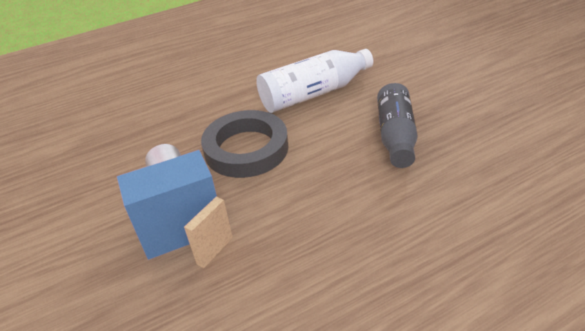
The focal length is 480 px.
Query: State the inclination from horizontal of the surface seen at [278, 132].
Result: 0 degrees.
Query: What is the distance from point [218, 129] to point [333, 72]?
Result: 8 inches.
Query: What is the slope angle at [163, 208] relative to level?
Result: 90 degrees.
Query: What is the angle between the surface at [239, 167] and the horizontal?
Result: 88 degrees.
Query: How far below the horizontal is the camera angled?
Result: 42 degrees.
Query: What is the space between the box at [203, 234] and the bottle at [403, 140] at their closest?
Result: 8 inches.
